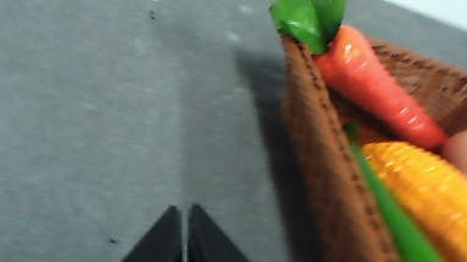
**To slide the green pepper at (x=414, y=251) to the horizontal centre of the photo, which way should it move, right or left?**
left

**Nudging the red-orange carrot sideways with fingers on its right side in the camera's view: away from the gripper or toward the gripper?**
toward the gripper

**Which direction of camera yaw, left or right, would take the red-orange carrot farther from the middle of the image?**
left

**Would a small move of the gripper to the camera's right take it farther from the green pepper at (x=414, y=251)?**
no

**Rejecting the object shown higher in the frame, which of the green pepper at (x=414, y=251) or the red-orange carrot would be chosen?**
the green pepper

